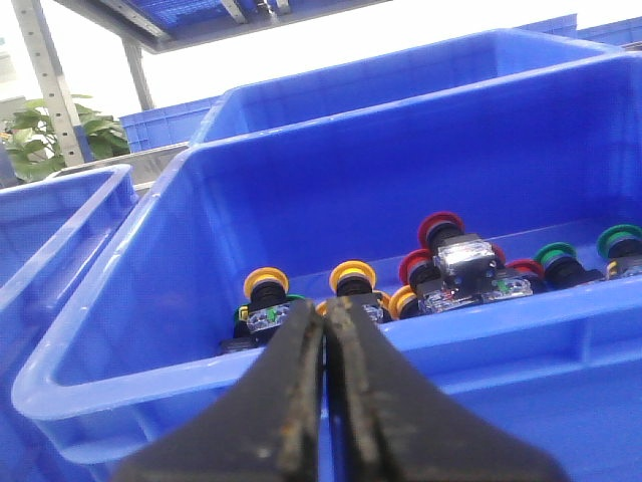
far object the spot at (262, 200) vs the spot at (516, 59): spot at (516, 59)
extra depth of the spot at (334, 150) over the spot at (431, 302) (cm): 10
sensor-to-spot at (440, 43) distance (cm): 73
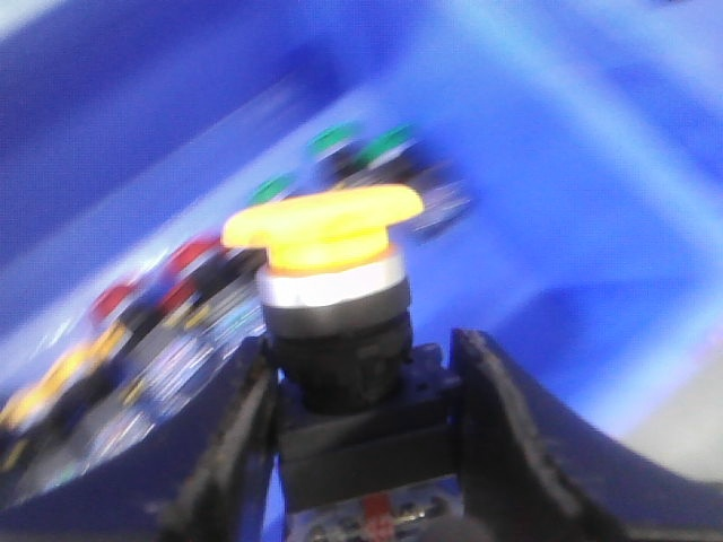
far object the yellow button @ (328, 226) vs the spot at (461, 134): spot at (461, 134)
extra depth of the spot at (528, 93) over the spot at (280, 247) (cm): 15
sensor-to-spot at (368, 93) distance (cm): 37
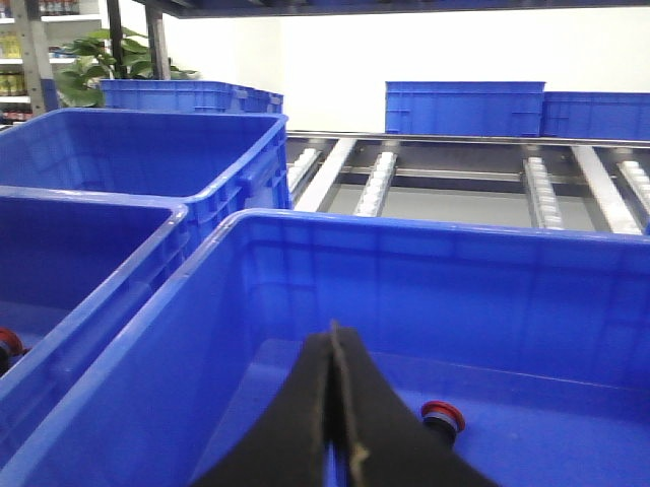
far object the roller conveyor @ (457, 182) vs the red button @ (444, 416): roller conveyor
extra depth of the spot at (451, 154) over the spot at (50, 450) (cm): 82
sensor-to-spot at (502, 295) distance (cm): 46
